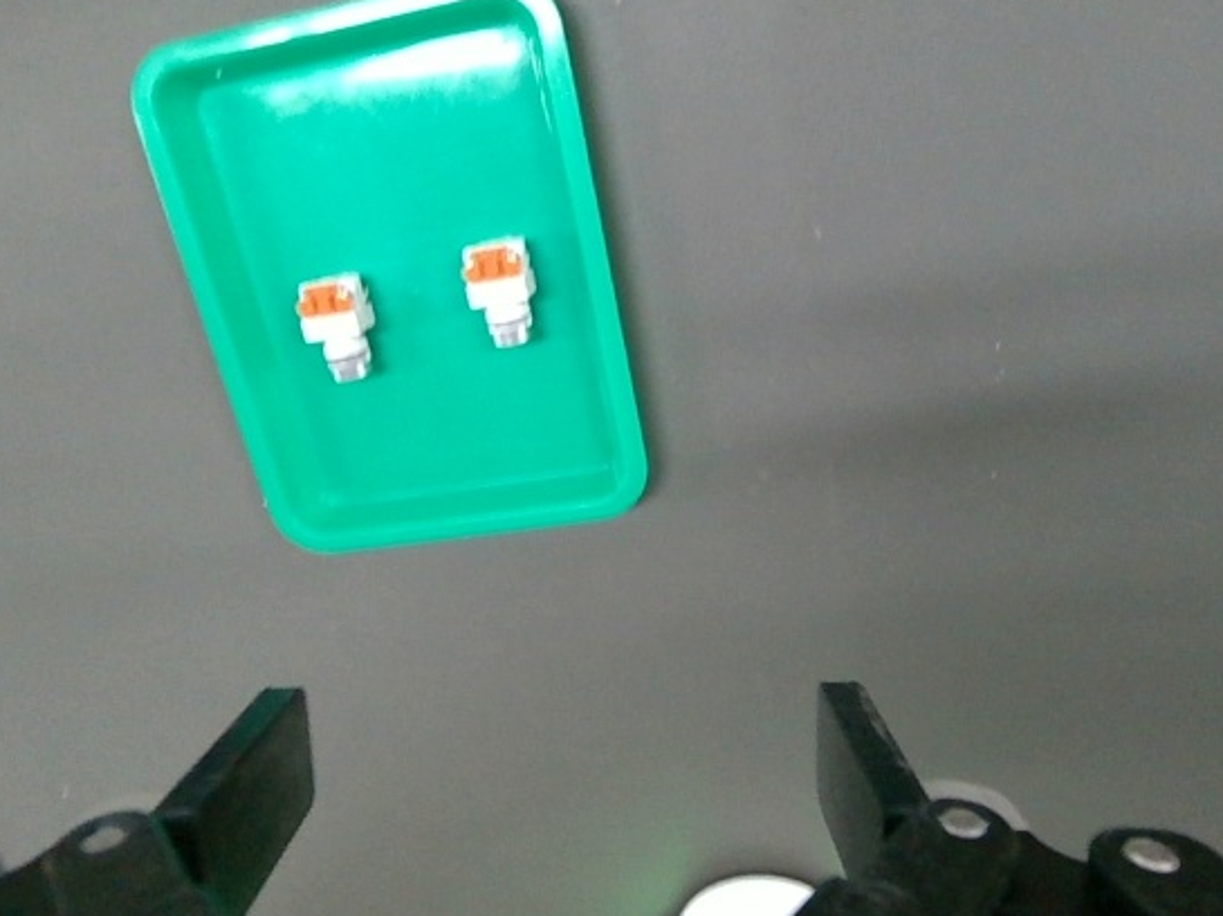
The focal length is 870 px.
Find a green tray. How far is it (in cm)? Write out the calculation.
Position in the image: (373, 135)
Opposite edges: (334, 7), (454, 535)
Size in the image = sqrt((454 - 334)^2 + (535 - 7)^2) = 541 px
Physical size: about 33.1 cm
Distance from the camera = focal length * physical size / size in the image = 870 * 33.1 / 541 = 53.2 cm
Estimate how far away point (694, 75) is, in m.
0.498
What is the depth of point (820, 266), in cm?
52.7
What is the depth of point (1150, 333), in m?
0.518
